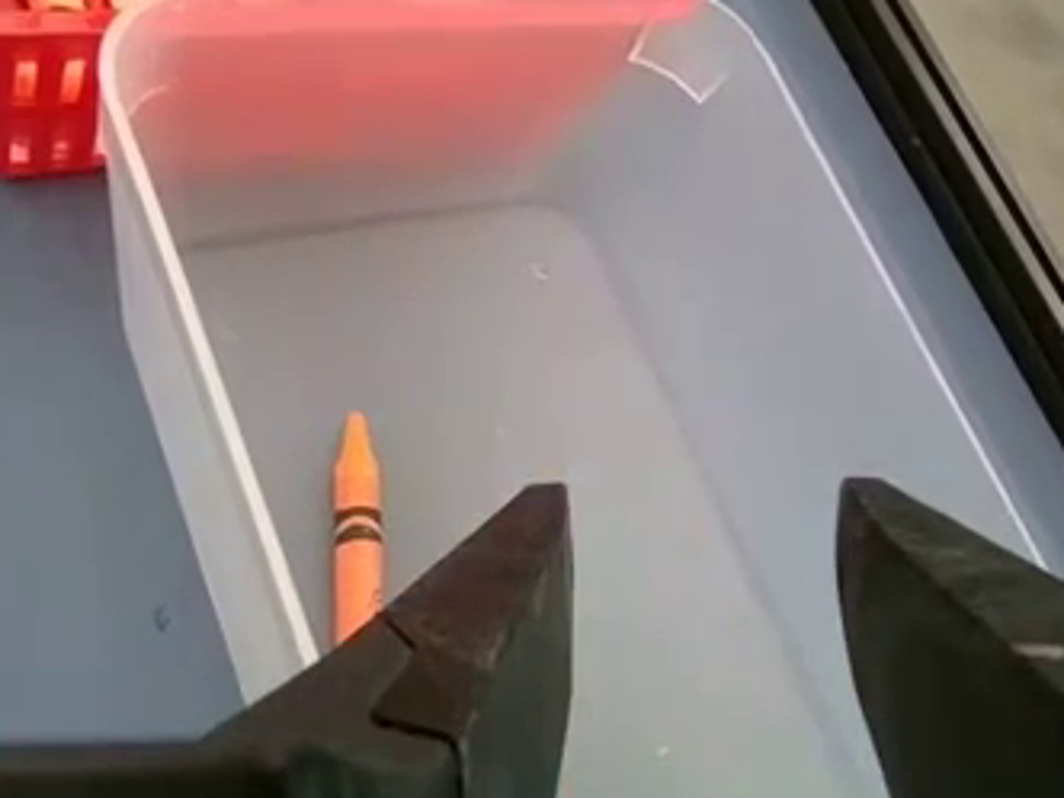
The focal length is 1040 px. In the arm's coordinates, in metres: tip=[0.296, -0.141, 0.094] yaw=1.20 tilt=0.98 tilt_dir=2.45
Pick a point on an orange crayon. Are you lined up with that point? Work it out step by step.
Orange crayon: at (360, 517)
Going straight down, the gripper lands at: (424, 736)
Gap right in the image ≈ -0.019 m
Gap up in the image ≈ 0.035 m
Image right, in the arm's axes = (cos(yaw), sin(yaw)) = (cos(1.20), sin(1.20)) = (0.362, 0.932)
Image up, in the arm's axes = (-sin(yaw), cos(yaw)) = (-0.932, 0.362)
Move = gap right × image right + gap up × image up = -0.019 × (0.362, 0.932) + 0.035 × (-0.932, 0.362) = (-0.039, -0.005) m
Target = tip + move = (0.296, -0.141) + (-0.039, -0.005) = (0.257, -0.146) m
Distance to move = √((-0.039)² + (-0.005)²) = 0.039 m
Lined up (within 0.02 m)? 0.039 ≥ 0.02, so no
